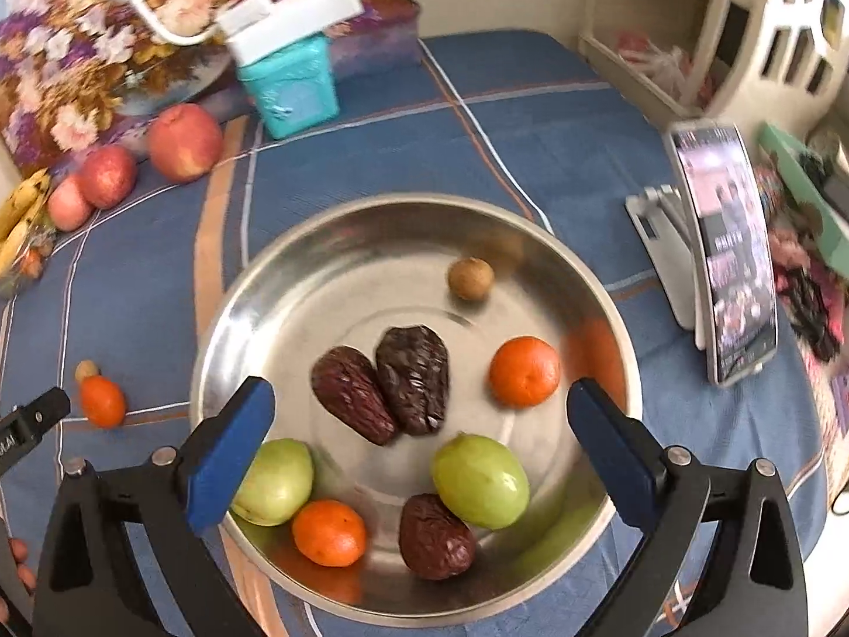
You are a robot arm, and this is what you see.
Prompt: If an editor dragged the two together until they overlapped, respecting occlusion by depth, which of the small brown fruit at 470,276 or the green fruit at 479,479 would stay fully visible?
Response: The green fruit.

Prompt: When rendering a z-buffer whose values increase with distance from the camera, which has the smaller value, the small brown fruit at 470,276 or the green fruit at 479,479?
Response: The green fruit.

